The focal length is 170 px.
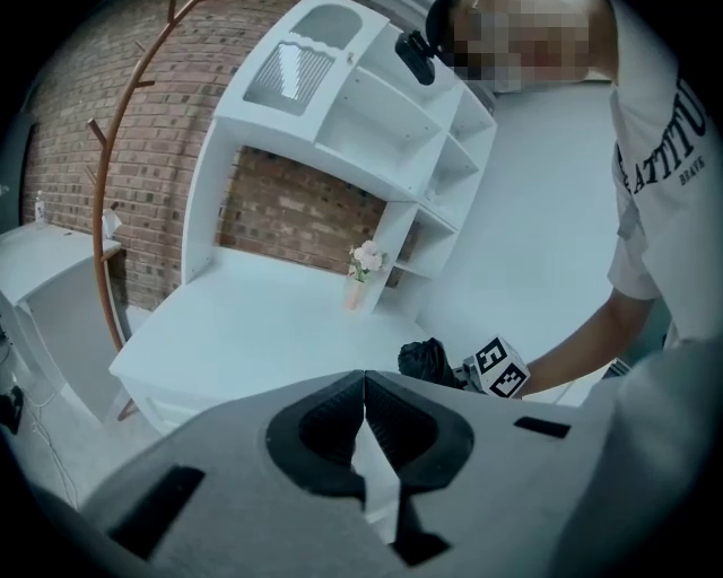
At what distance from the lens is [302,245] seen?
0.782m

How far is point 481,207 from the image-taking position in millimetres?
881

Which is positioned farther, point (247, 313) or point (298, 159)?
point (298, 159)

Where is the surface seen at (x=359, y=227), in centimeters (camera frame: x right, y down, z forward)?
(-0.5, -31.4, 84.5)

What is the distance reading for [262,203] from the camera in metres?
0.636

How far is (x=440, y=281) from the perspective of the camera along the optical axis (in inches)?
43.04

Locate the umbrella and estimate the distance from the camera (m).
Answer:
[430, 362], 0.250 m

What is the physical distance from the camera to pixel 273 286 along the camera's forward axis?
0.645 meters

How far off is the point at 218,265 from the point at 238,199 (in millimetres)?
296

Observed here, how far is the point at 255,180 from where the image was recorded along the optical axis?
582 millimetres

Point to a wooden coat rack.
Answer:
(101, 199)

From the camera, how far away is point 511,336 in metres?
0.653

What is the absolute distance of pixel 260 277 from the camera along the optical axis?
0.668 m

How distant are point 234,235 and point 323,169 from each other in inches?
18.92

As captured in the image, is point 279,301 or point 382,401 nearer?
point 382,401

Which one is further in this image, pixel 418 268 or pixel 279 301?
pixel 418 268

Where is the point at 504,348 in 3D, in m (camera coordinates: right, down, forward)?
(0.226, 0.094, 0.214)

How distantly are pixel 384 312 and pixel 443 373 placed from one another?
1.937 feet

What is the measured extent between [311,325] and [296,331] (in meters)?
0.062
